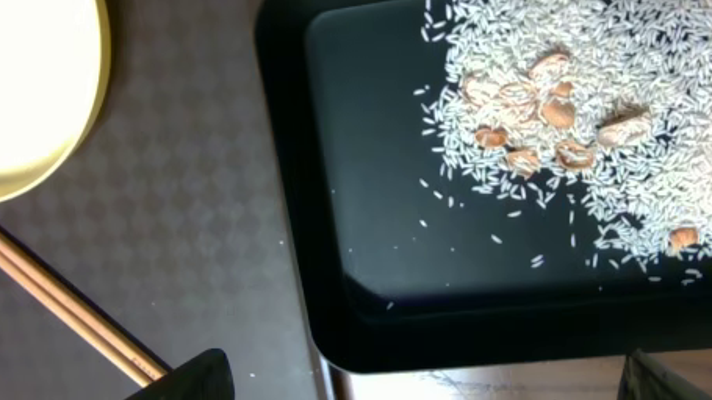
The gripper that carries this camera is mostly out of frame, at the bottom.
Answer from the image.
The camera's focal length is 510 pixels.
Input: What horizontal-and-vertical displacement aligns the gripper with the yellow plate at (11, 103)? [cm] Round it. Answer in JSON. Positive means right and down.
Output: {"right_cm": -22, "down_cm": -1}
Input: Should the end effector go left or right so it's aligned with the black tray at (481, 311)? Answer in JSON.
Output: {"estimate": "right"}
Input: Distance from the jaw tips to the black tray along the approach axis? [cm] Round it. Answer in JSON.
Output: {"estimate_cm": 16}
